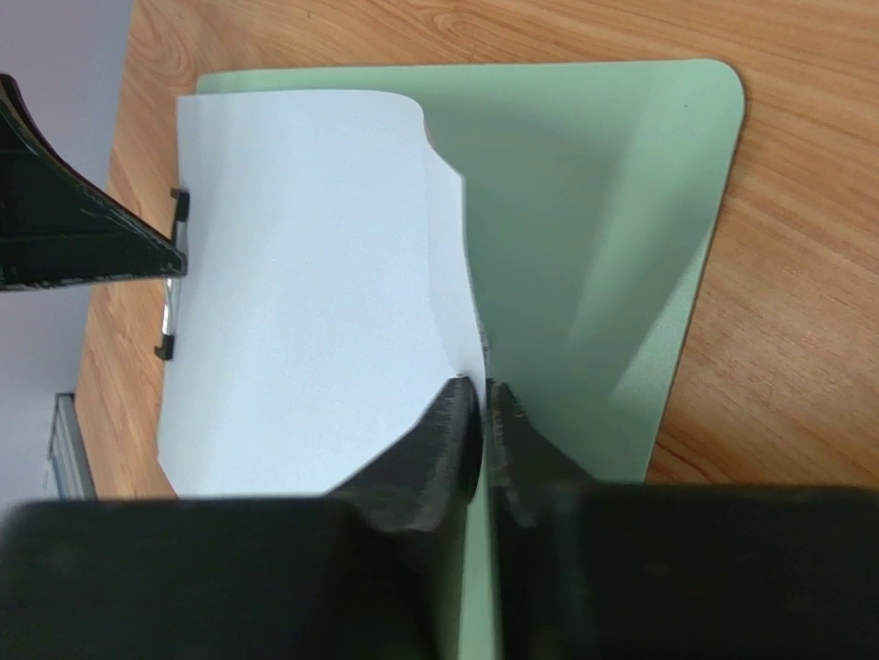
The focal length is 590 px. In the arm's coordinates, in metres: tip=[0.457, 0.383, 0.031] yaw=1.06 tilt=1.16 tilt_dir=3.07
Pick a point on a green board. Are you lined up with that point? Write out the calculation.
Green board: pixel (589, 145)
Spot straight below the gripper: (502, 395)
Gap right in the image ≈ 0.032 m
Gap up in the image ≈ 0.058 m
Image right, in the arm's axes = (cos(yaw), sin(yaw)) = (cos(1.06), sin(1.06)) = (0.489, 0.872)
Image up, in the arm's axes = (-sin(yaw), cos(yaw)) = (-0.872, 0.489)
Move = gap right × image right + gap up × image up = 0.032 × (0.489, 0.872) + 0.058 × (-0.872, 0.489) = (-0.035, 0.056) m
Target = tip + move = (0.457, 0.383) + (-0.035, 0.056) = (0.422, 0.439) m
Distance to move = √((-0.035)² + 0.056²) = 0.066 m
Lined up (within 0.02 m)? 0.066 ≥ 0.02, so no
